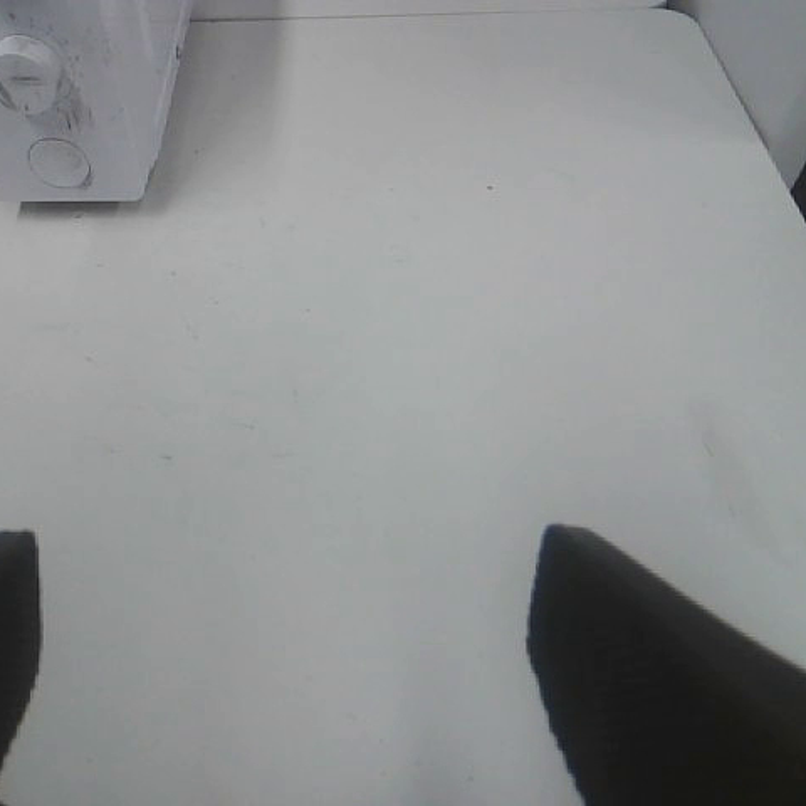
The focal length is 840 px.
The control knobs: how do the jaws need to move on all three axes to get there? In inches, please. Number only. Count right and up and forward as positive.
[-5.1, +2.4, +14.4]
